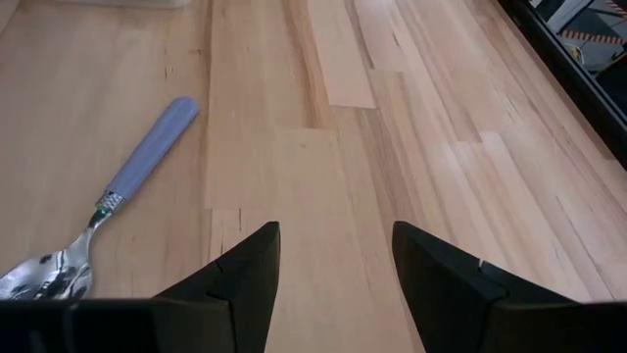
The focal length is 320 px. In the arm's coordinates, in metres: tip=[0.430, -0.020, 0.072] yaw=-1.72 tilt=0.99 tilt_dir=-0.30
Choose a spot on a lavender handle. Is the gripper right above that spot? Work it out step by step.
Lavender handle: at (179, 114)
Going straight down, the gripper lands at: (297, 293)
Gap right in the picture ≈ -0.086 m
Gap up in the picture ≈ 0.108 m
Picture right, in the arm's axes = (cos(yaw), sin(yaw)) = (cos(-1.72), sin(-1.72)) = (-0.149, -0.989)
Picture up, in the arm's axes = (-sin(yaw), cos(yaw)) = (0.989, -0.149)
Move = gap right × picture right + gap up × picture up = -0.086 × (-0.149, -0.989) + 0.108 × (0.989, -0.149) = (0.120, 0.069) m
Target = tip + move = (0.430, -0.020) + (0.120, 0.069) = (0.550, 0.049) m
Distance to move = √(0.120² + 0.069²) = 0.138 m
Lined up (within 0.02 m)? 0.138 ≥ 0.02, so no
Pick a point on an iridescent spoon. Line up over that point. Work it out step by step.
Iridescent spoon: at (51, 276)
Going straight down, the gripper lands at: (297, 293)
Gap right in the picture ≈ -0.117 m
Gap up in the picture ≈ -0.002 m
Picture right, in the arm's axes = (cos(yaw), sin(yaw)) = (cos(-1.72), sin(-1.72)) = (-0.149, -0.989)
Picture up, in the arm's axes = (-sin(yaw), cos(yaw)) = (0.989, -0.149)
Move = gap right × picture right + gap up × picture up = -0.117 × (-0.149, -0.989) + (-0.002) × (0.989, -0.149) = (0.015, 0.116) m
Target = tip + move = (0.430, -0.020) + (0.015, 0.116) = (0.445, 0.096) m
Distance to move = √(0.015² + 0.116²) = 0.117 m
Lined up before the move (within 0.02 m)? 0.117 ≥ 0.02, so no
